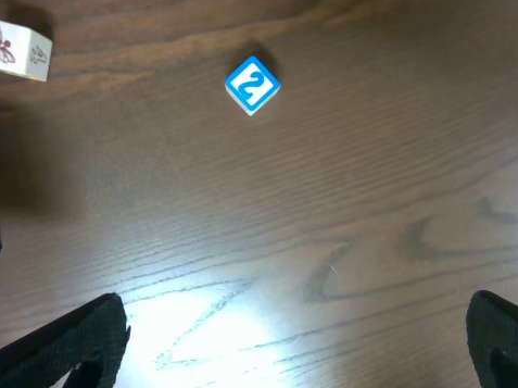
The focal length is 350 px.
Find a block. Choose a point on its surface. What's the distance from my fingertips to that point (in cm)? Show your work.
Where the fingertips would meet: at (290, 320), depth ≈ 9.5 cm
Block: at (13, 50), depth ≈ 23.1 cm
Forward = object depth - fingertip depth = 23.1 - 9.5 = 13.6 cm
Right of the fingertips ≈ -18.3 cm
Down from the fingertips ≈ -12.8 cm
Total distance = √(forward² + right² + down²) = √(13.6² + (-18.3)² + (-12.8)²) = 26.1 cm
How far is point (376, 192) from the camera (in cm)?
30.5
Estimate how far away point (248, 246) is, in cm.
29.5
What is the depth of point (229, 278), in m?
0.296
